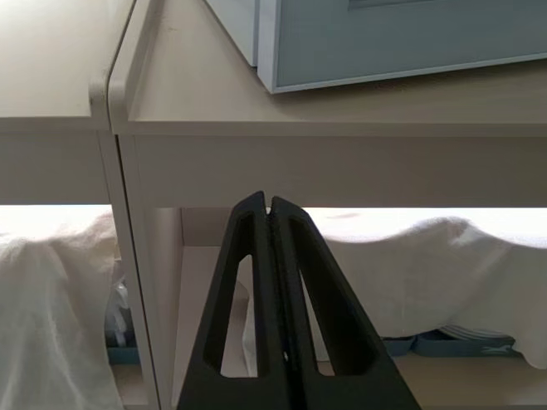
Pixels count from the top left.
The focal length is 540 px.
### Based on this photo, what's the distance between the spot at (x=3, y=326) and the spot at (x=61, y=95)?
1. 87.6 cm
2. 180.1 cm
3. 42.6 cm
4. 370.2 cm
3. 42.6 cm

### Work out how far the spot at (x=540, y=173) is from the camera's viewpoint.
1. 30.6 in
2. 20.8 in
2. 20.8 in

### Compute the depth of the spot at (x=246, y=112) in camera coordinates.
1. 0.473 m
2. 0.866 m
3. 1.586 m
1. 0.473 m

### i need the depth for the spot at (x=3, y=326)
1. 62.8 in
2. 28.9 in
2. 28.9 in

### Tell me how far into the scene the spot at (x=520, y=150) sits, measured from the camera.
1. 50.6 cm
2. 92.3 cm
1. 50.6 cm

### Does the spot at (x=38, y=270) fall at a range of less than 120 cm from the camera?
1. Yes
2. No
1. Yes

